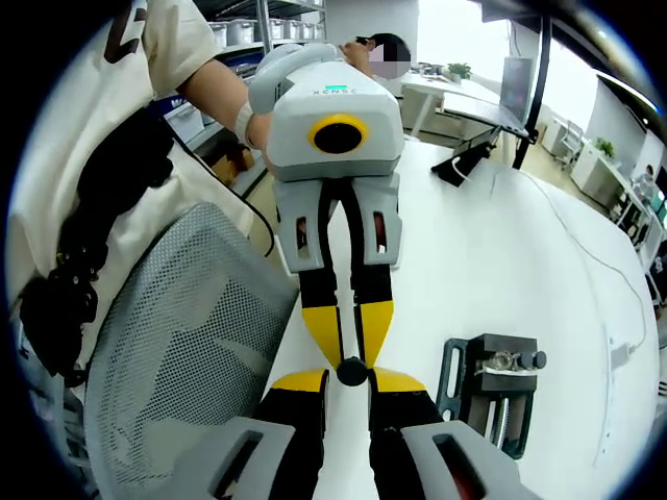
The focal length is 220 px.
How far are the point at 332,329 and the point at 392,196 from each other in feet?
0.29

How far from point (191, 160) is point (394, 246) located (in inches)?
8.99

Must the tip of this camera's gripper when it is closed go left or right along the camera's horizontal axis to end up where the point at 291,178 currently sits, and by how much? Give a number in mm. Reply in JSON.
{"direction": "left", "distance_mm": 37}

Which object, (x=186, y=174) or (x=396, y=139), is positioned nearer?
(x=396, y=139)

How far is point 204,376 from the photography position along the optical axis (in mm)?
178

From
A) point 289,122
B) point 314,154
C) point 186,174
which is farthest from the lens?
point 186,174

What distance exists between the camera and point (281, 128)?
82 millimetres

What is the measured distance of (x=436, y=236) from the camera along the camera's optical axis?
31.1 cm

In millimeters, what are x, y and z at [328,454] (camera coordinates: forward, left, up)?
(162, 16, -191)

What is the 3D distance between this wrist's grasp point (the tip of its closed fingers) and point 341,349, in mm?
12

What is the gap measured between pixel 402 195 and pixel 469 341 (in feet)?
0.87

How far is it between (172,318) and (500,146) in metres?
2.35

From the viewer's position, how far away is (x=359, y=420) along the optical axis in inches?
7.23

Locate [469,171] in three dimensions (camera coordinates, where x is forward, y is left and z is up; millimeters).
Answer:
(415, -286, 215)

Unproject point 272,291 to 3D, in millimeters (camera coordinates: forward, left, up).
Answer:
(254, 86, -31)

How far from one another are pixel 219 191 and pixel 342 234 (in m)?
0.18

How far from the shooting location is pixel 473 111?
44.0 cm

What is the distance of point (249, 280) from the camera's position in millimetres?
229

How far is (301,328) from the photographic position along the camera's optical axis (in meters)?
0.24

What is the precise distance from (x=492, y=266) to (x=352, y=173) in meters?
0.27

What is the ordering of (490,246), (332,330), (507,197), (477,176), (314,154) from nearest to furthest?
(314,154), (332,330), (490,246), (507,197), (477,176)

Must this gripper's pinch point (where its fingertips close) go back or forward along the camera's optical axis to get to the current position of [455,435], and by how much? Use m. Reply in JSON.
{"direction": "back", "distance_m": 0.080}

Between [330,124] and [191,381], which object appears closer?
[330,124]

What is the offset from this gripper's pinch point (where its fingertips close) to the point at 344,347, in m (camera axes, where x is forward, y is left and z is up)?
(0.105, 0.004, -0.028)

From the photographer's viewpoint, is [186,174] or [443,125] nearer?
[186,174]

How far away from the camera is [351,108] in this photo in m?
0.07

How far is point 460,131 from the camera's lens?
2219mm
